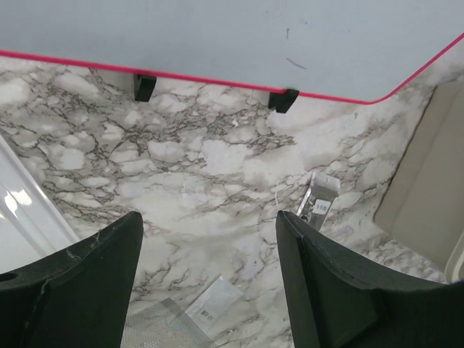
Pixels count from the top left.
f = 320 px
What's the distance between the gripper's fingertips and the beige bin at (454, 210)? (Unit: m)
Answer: approximately 0.391 m
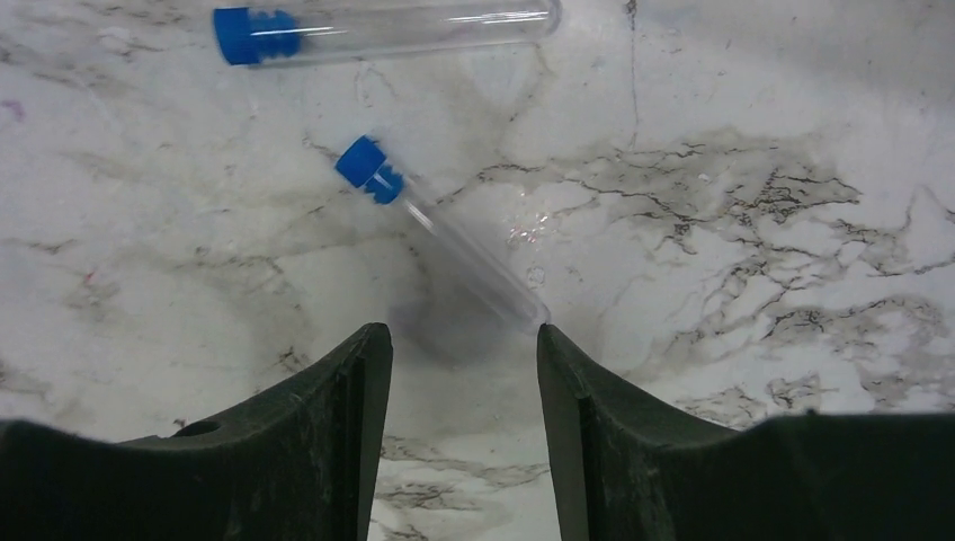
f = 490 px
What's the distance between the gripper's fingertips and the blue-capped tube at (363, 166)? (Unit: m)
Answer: approximately 0.057 m
